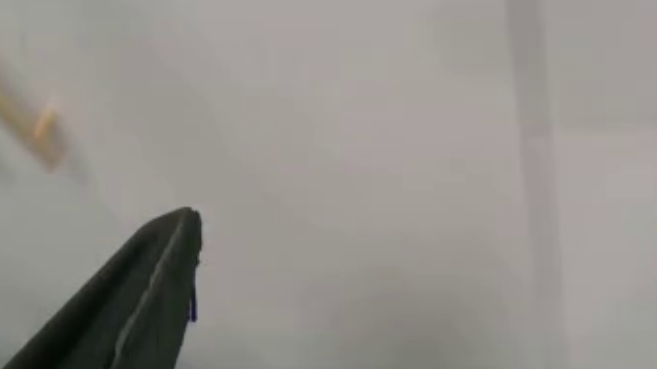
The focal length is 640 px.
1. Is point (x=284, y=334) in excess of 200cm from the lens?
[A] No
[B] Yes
[A] No
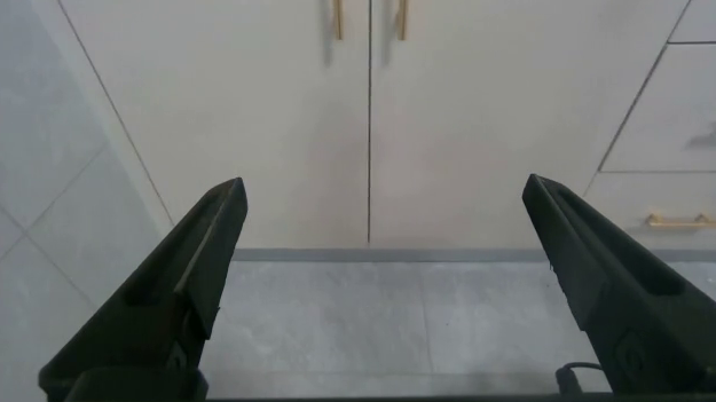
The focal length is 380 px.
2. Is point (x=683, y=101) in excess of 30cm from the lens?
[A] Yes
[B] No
[A] Yes
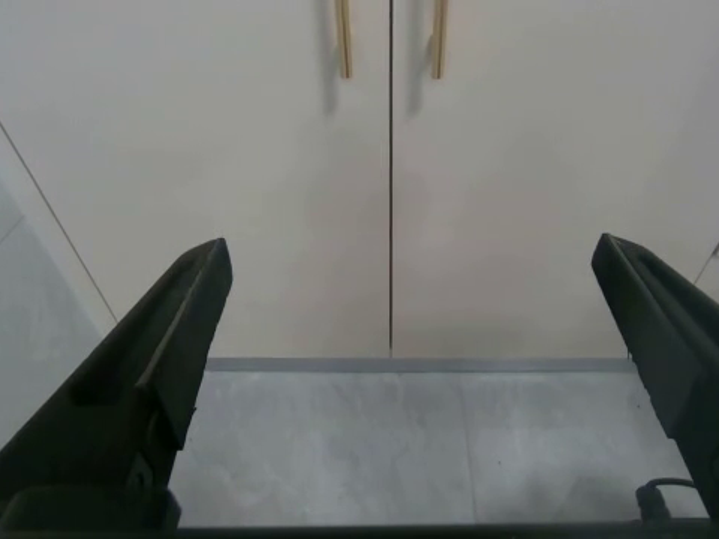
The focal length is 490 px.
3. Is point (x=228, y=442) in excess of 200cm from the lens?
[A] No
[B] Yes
[A] No
